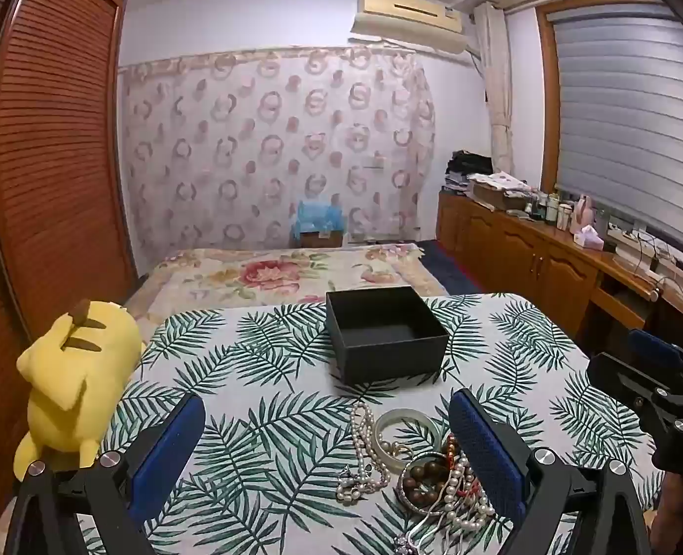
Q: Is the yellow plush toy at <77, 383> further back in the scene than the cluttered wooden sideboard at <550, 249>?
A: No.
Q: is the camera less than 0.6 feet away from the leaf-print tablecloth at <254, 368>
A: No.
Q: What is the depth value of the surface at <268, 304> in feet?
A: 3.5
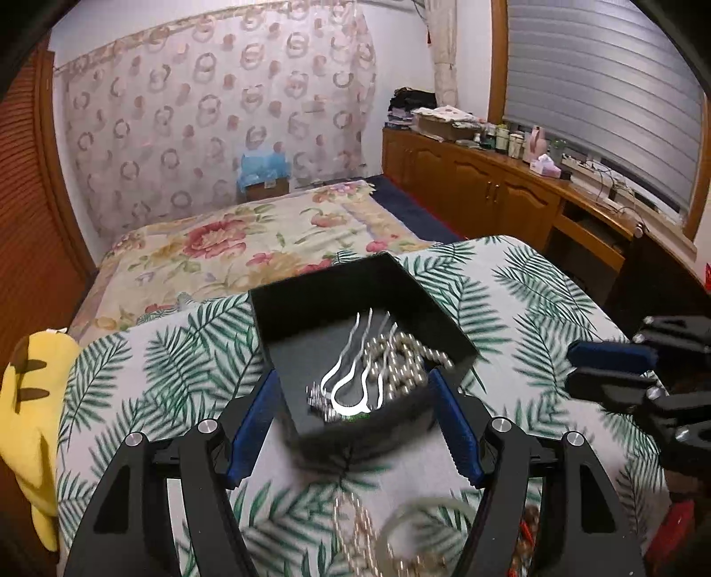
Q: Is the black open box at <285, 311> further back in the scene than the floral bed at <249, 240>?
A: No.
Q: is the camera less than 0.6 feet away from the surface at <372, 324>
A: No.
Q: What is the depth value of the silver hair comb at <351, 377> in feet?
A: 0.7
